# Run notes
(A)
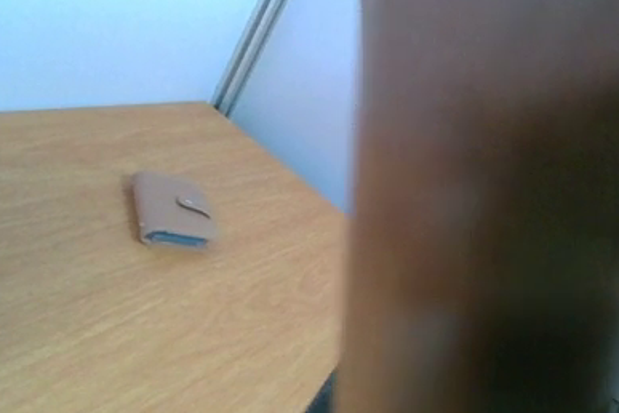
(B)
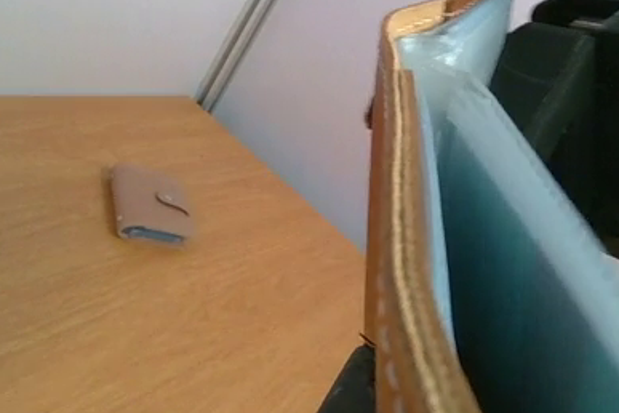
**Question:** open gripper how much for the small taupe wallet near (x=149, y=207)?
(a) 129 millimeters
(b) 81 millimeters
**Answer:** (b) 81 millimeters

